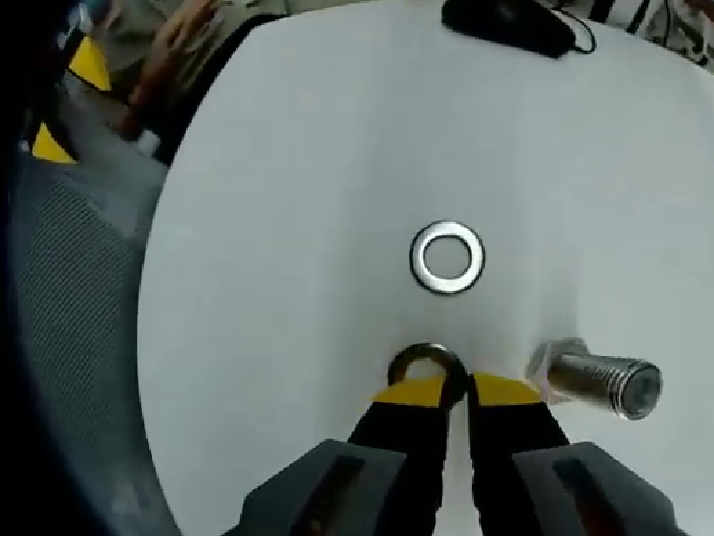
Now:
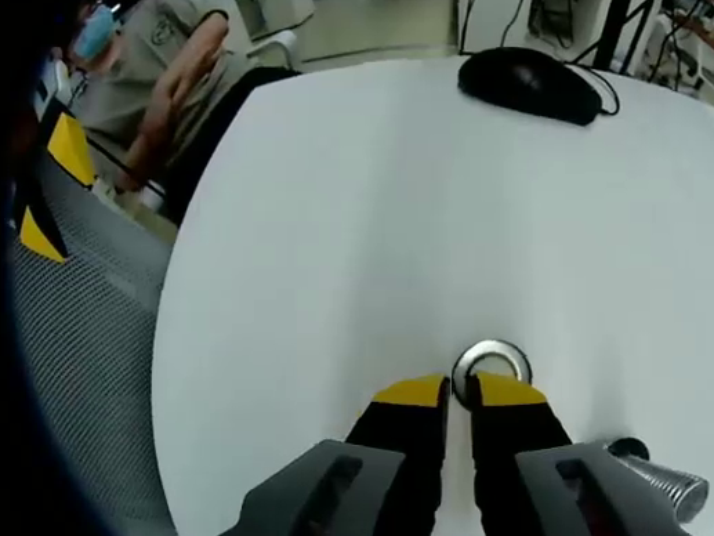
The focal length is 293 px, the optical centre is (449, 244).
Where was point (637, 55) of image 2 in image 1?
[642, 26]
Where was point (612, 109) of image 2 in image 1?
[587, 48]
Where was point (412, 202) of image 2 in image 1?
[387, 110]
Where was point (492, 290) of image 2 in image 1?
[452, 182]
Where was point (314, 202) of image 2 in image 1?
[301, 113]
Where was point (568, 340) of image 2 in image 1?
[522, 234]
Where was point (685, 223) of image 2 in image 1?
[653, 154]
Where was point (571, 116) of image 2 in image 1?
[545, 50]
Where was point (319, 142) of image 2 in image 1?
[311, 67]
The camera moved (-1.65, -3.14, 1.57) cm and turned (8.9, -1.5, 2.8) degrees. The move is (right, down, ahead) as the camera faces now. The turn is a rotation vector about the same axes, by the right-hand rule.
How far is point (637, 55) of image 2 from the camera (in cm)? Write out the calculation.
Same point in image 1: (642, 26)
Lens distortion: too large to triangulate
Estimated depth ≈ 130.8 cm
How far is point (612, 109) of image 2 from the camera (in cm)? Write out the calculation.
Same point in image 1: (587, 48)
Lens distortion: too large to triangulate
Estimated depth ≈ 20.6 cm
